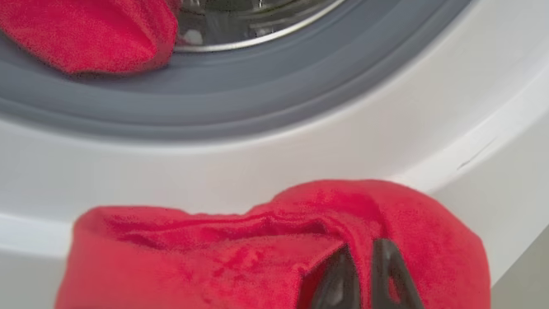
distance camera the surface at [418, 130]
Around 0.236 meters.

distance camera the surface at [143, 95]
Around 0.223 meters.

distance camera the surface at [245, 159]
Around 0.246 meters.

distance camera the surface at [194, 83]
Around 0.230 meters.

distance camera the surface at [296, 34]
Around 0.242 meters.

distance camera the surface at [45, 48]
Around 0.225 meters.

